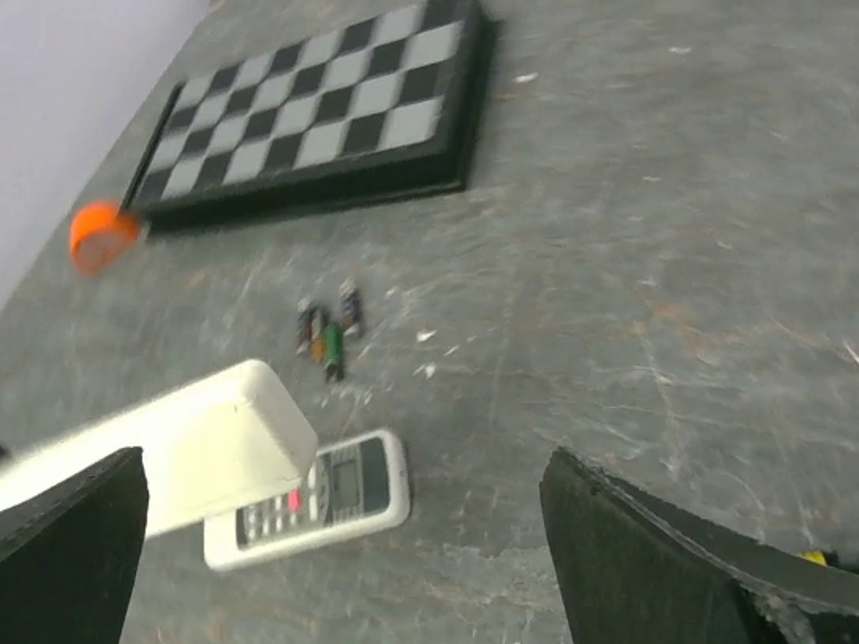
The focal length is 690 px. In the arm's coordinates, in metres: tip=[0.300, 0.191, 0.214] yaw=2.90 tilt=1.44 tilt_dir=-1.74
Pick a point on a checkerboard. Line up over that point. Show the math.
Checkerboard: pixel (337, 102)
Where the gripper would land: (563, 624)
Offset right in the image ≈ -0.097 m
Offset up in the image ≈ 0.368 m
Image right, in the arm's axes = (cos(yaw), sin(yaw)) = (cos(2.90), sin(2.90)) = (-0.971, 0.239)
Image up, in the arm's axes = (-sin(yaw), cos(yaw)) = (-0.239, -0.971)
Move = offset right × image right + offset up × image up = -0.097 × (-0.971, 0.239) + 0.368 × (-0.239, -0.971) = (0.006, -0.381) m
Goal = tip + move = (0.300, 0.191) + (0.006, -0.381) = (0.306, -0.190) m
Length of the move = √(0.006² + (-0.381)²) = 0.381 m
Lined up to begin with (within 0.02 m)? 0.381 ≥ 0.02, so no
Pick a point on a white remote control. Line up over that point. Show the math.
White remote control: pixel (347, 505)
Where the gripper would land: (563, 624)
Offset right in the image ≈ -0.102 m
Offset up in the image ≈ 0.068 m
Image right, in the arm's axes = (cos(yaw), sin(yaw)) = (cos(2.90), sin(2.90)) = (-0.971, 0.239)
Image up, in the arm's axes = (-sin(yaw), cos(yaw)) = (-0.239, -0.971)
Move = offset right × image right + offset up × image up = -0.102 × (-0.971, 0.239) + 0.068 × (-0.239, -0.971) = (0.083, -0.090) m
Goal = tip + move = (0.300, 0.191) + (0.083, -0.090) = (0.383, 0.101) m
Length of the move = √(0.083² + (-0.090)²) = 0.122 m
Lined up to begin with (within 0.02 m)? 0.122 ≥ 0.02, so no
